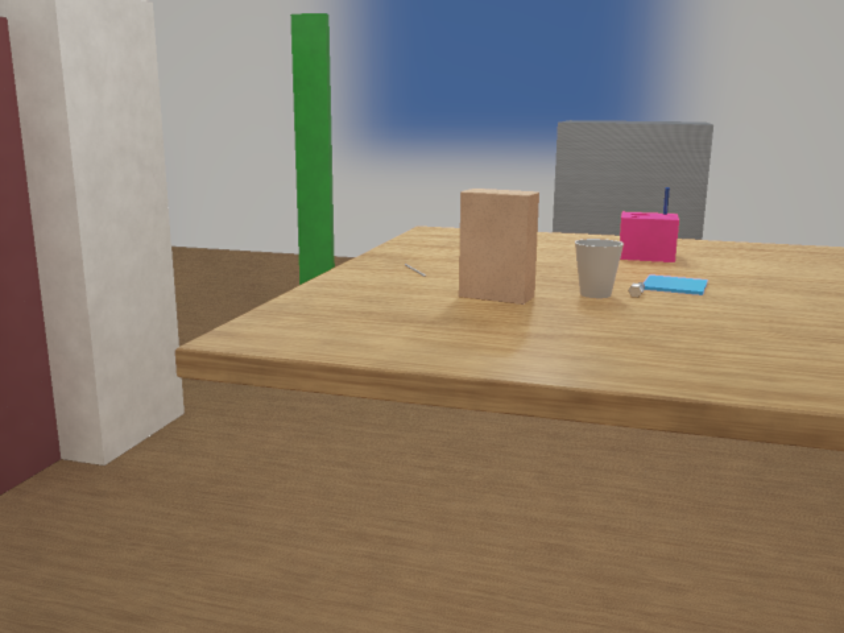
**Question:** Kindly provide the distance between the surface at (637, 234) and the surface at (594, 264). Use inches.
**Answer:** 10.8

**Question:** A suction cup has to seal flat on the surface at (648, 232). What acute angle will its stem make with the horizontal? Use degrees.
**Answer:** 0

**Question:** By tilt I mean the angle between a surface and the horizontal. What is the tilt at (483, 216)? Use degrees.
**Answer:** 90

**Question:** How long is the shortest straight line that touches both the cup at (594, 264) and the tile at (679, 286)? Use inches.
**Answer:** 2.0

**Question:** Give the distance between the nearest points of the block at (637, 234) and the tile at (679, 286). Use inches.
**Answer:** 4.9

